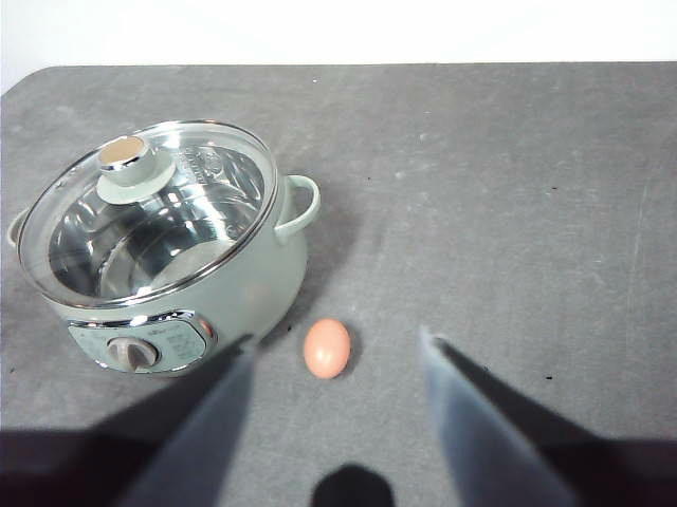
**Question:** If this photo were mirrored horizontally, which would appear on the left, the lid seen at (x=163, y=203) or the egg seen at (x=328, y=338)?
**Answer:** the egg

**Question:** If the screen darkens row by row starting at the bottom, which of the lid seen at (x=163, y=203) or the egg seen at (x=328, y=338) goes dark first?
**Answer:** the egg

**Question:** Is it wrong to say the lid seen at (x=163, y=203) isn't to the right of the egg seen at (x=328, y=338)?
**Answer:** no

